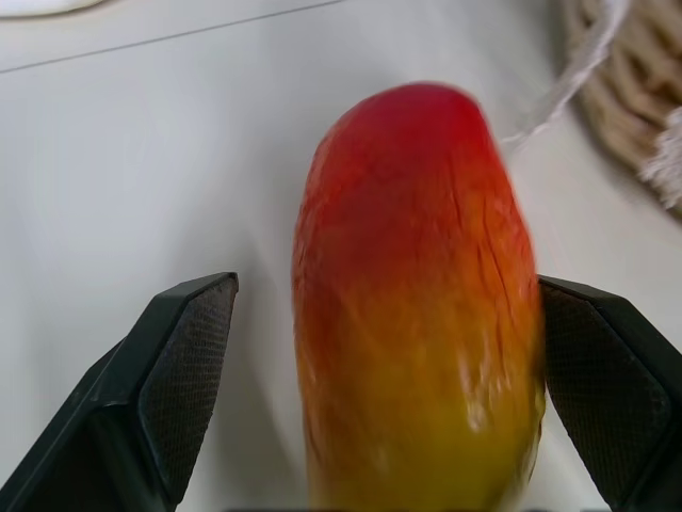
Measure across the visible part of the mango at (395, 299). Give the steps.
Real size ≈ 4.4 cm
Opposite edges: (294, 303), (538, 294)
Apparent size = √((538 - 294)² + (303 - 294)²) = 244 px
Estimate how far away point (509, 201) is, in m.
0.078
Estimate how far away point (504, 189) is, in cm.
7.9
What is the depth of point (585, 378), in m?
0.075
